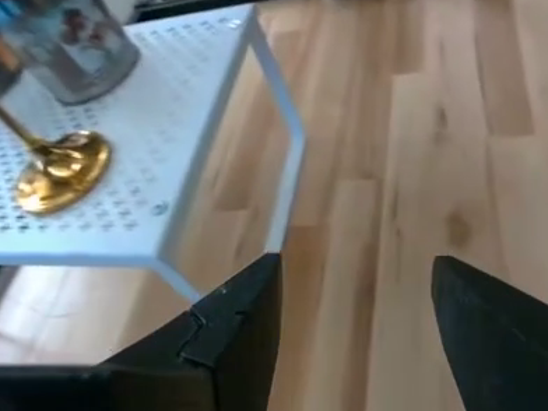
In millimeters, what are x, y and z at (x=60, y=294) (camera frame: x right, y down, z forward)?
(-211, 88, 470)

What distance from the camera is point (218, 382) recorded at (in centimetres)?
6.2

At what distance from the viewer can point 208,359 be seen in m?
0.062

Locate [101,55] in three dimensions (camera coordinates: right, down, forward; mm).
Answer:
(-123, -108, 337)

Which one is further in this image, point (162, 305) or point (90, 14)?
point (162, 305)

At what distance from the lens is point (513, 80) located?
1.407 ft

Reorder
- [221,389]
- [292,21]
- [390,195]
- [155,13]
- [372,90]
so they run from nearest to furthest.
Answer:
1. [221,389]
2. [390,195]
3. [372,90]
4. [292,21]
5. [155,13]

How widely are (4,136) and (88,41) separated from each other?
0.357 ft

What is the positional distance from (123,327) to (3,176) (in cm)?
16.4

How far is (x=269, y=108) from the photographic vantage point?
52.8cm

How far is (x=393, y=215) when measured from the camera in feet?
1.266

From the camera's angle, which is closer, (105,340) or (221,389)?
(221,389)

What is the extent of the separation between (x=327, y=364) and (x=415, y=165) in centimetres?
19.5

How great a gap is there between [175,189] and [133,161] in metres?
0.046

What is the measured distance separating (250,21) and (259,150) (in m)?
0.161

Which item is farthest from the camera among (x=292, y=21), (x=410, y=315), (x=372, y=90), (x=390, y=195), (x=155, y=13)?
(x=155, y=13)

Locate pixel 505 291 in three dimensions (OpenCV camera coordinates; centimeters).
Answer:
(4.2, 1.6, 7.9)

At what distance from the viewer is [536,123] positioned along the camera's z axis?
1.280 feet

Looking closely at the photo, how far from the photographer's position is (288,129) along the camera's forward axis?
1.614 feet

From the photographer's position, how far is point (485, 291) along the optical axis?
0.080 metres

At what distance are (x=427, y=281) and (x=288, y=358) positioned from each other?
121 mm

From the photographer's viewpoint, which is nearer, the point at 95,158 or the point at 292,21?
the point at 95,158

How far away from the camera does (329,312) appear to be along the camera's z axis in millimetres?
355
